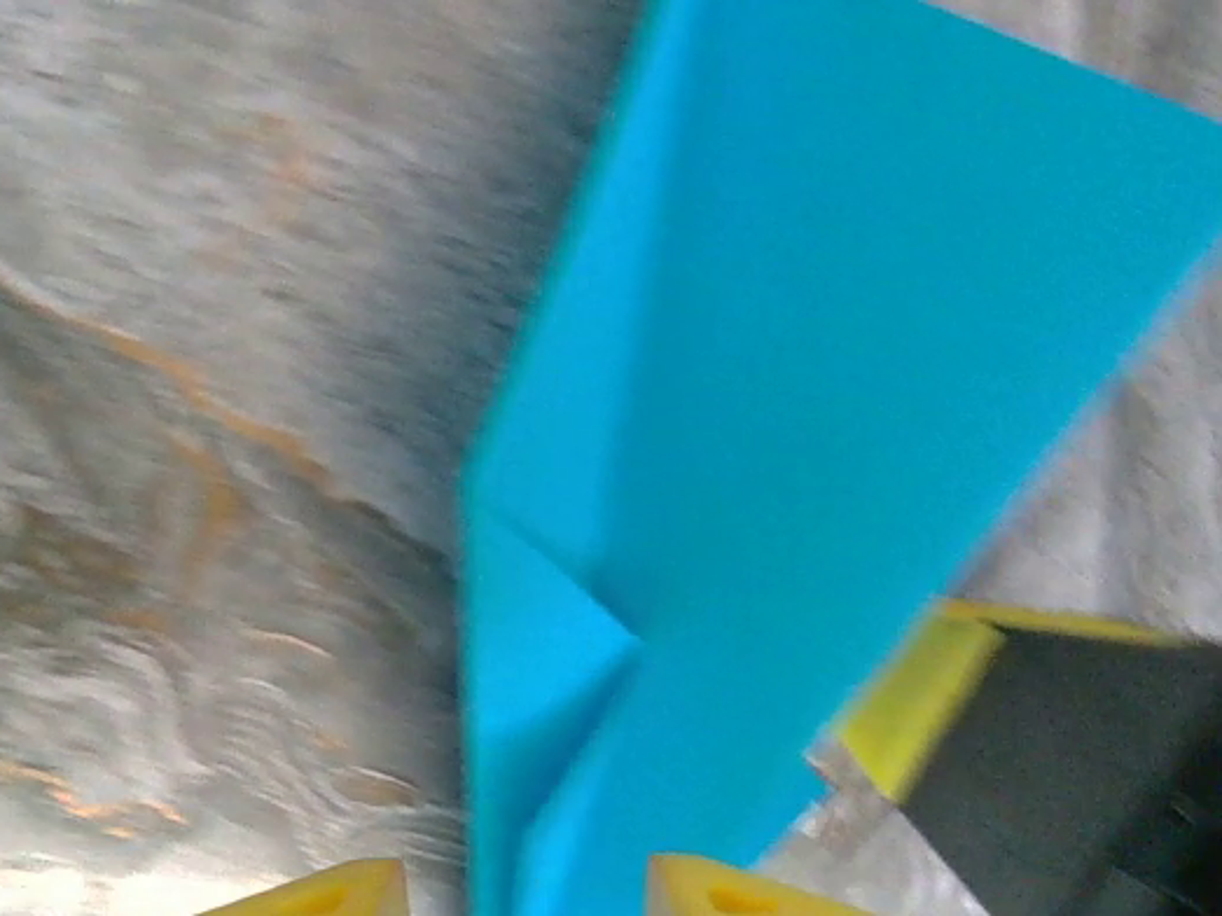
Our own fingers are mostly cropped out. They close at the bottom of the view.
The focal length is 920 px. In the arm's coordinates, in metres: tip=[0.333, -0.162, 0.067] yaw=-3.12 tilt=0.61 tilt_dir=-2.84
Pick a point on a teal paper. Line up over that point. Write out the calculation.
Teal paper: pixel (875, 234)
Going straight down, the gripper lands at: (319, 713)
Error right in the image ~ 0.059 m
Error up in the image ~ 0.067 m
Image right, in the arm's axes = (cos(yaw), sin(yaw)) = (cos(-3.12), sin(-3.12)) = (-1.000, -0.022)
Image up, in the arm's axes = (-sin(yaw), cos(yaw)) = (0.022, -1.000)
Move = error right * image right + error up * image up = 0.059 * (-1.000, -0.022) + 0.067 * (0.022, -1.000) = (-0.058, -0.068) m
Goal = tip + move = (0.333, -0.162) + (-0.058, -0.068) = (0.275, -0.230) m
Length of the move = sqrt((-0.058)**2 + (-0.068)**2) = 0.089 m
Lined up before the move (within 0.02 m)? 0.089 >= 0.02, so no
